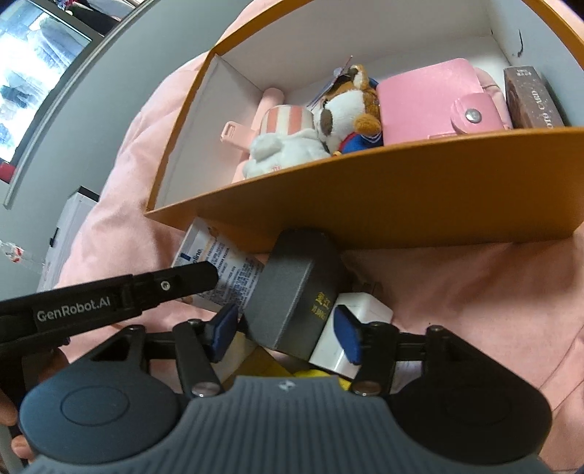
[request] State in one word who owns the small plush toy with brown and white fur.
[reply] Unknown
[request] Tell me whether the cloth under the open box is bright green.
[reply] No, the cloth under the box is pink.
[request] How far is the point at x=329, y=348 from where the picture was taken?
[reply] ~5.5 in
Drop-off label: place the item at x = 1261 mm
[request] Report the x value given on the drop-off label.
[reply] The drop-off label gives x as 1261 mm.
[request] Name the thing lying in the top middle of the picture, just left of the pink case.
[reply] A small brown and white plush toy
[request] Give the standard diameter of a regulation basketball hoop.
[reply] A regulation basketball hoop is 18 inches (about 46 cm) in diameter.
